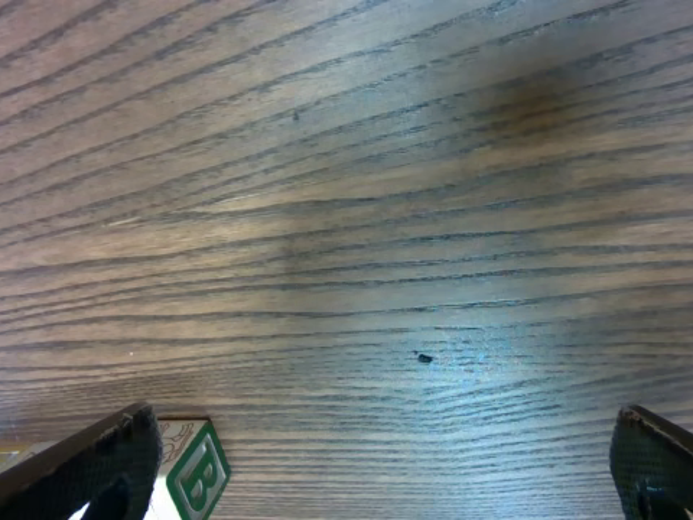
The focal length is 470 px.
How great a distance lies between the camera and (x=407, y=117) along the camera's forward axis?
4.75 inches

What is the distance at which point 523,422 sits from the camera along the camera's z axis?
14.8cm

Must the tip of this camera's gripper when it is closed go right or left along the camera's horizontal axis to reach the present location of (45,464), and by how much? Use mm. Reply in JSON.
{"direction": "left", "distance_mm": 51}

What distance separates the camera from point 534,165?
0.117 m

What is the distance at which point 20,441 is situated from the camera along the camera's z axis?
21.5 cm

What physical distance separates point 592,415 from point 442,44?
118 millimetres

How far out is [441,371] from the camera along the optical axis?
14.8cm

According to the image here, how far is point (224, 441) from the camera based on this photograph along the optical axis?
0.184 metres

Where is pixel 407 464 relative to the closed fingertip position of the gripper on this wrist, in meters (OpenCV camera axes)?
(0.015, 0.039, 0.072)

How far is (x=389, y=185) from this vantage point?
0.423ft

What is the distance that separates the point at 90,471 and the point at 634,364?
5.36 inches

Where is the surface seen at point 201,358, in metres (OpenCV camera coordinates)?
(-0.051, 0.035, 0.171)

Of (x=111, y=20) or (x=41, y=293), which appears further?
(x=41, y=293)

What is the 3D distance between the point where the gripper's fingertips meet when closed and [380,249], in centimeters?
5.7

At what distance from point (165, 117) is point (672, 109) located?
133 mm

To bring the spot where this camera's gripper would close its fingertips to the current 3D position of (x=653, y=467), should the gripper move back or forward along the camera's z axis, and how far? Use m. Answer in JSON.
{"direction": "back", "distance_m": 0.018}

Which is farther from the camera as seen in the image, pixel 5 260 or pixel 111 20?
pixel 5 260

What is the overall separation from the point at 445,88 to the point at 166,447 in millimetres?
151

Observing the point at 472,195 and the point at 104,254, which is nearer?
the point at 472,195

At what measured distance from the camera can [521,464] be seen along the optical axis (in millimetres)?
154

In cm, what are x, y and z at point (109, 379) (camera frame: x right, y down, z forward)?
(-9.0, 4.6, 18.6)

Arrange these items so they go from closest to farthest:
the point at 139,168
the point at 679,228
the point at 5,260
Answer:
1. the point at 679,228
2. the point at 139,168
3. the point at 5,260

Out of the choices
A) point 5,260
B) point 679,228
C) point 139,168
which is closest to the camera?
point 679,228

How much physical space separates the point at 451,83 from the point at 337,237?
0.053 meters

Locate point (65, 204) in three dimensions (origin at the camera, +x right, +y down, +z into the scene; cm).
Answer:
(-9.1, -1.8, 15.9)

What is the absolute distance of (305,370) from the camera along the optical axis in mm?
162

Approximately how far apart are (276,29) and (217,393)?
0.408 feet
